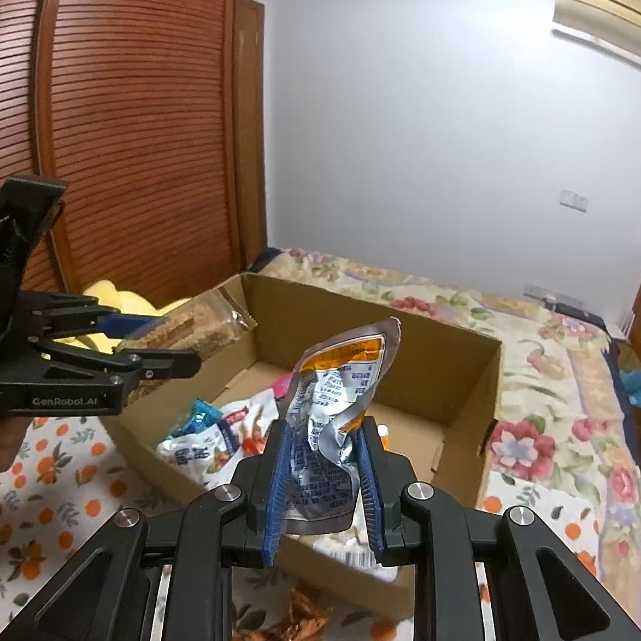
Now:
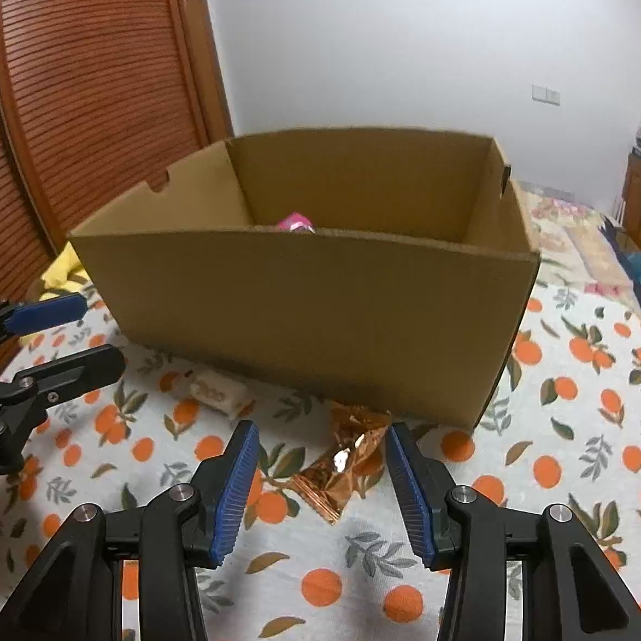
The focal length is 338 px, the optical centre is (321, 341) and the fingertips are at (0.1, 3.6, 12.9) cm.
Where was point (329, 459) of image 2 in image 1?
[281, 629]
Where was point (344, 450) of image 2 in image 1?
[294, 625]
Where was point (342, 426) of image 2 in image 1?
[295, 609]
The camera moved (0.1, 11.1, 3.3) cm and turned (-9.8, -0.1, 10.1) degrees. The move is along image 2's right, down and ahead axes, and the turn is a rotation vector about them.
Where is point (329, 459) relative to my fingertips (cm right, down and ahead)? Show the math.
In image 1: (281, 629)
Lens distortion: too large to triangulate
Depth: about 17.3 cm
Right of the camera: about 0.4 cm
Down from the camera: about 6.3 cm
From the fingertips = (right, down, depth) - fingertips = (0.4, 6.3, 17.3) - (0.1, 3.6, 12.9) = (0.3, 2.7, 4.4) cm
If I closed now, would that point be between the fingertips? no
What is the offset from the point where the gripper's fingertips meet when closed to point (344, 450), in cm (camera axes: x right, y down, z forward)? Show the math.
In image 1: (294, 625)
Lens distortion: too large to triangulate
Depth: about 17.3 cm
Right of the camera: about 1.2 cm
Down from the camera: about 5.8 cm
From the fingertips = (right, down, depth) - fingertips = (1.2, 5.8, 17.3) - (0.1, 3.6, 12.9) = (1.1, 2.2, 4.4) cm
If I closed now, would that point be between the fingertips? no
